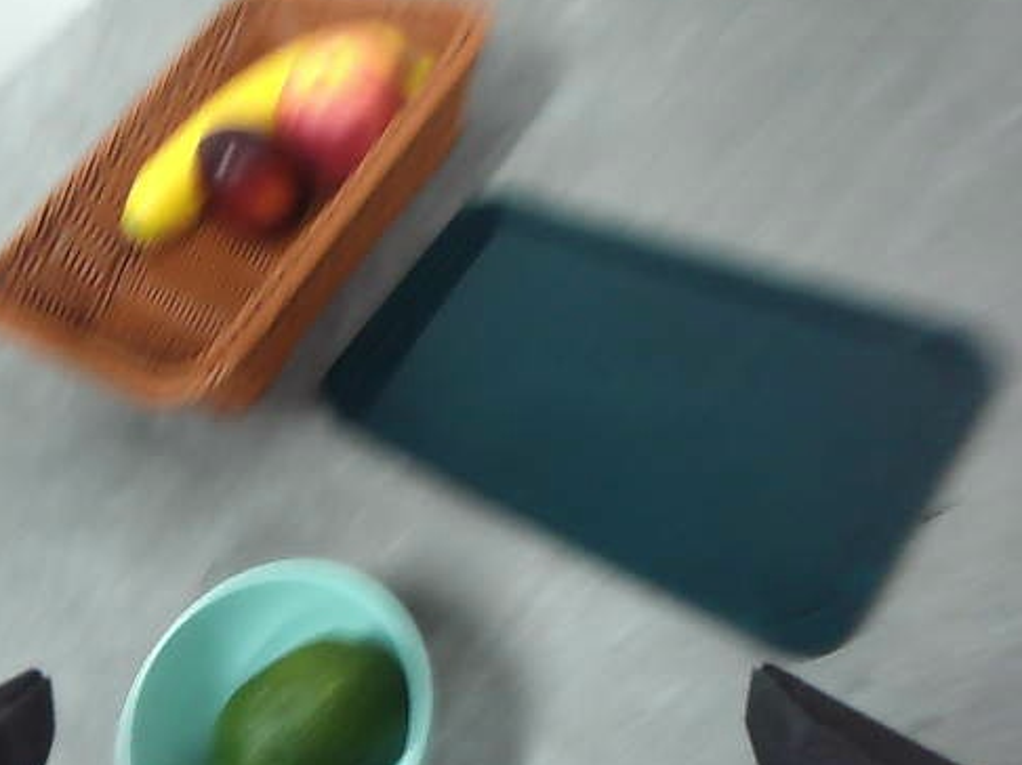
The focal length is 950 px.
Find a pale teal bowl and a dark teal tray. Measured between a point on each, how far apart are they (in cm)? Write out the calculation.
Pale teal bowl: pixel (181, 730), depth: about 37.4 cm
Dark teal tray: pixel (667, 415), depth: about 42.1 cm
Gap in the image plane: about 24.1 cm
Depth gap = 42.1 - 37.4 = 4.7 cm
Total distance = sqrt(gap in the image plane^2 + depth gap^2) = sqrt(24.1^2 + 4.7^2) = 24.6 cm
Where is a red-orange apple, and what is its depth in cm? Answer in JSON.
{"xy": [339, 97], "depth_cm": 50.4}
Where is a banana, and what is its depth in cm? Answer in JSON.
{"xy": [165, 192], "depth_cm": 55.0}
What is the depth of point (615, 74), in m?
0.554
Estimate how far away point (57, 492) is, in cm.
51.4
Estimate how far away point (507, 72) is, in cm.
58.6
